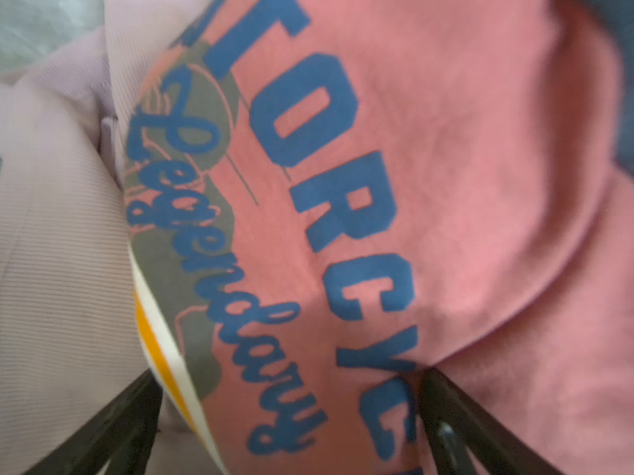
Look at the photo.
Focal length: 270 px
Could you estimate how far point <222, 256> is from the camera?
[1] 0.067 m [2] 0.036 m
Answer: 1
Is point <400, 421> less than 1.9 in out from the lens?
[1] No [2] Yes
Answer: 1
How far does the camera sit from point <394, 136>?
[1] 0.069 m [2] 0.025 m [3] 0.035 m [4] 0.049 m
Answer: 1
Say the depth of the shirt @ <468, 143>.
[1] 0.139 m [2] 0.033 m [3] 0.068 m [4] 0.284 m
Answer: 3
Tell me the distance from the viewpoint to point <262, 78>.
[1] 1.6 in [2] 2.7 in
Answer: 2
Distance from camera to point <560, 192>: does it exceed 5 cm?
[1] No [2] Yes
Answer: 2
